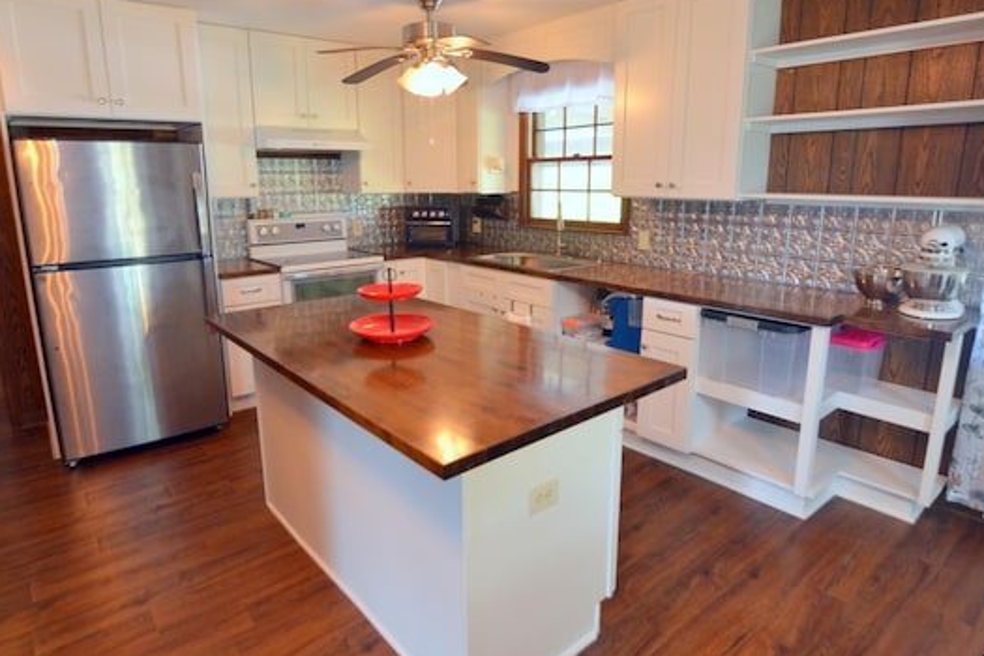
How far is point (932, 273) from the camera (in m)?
2.283
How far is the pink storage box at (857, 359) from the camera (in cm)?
276.4
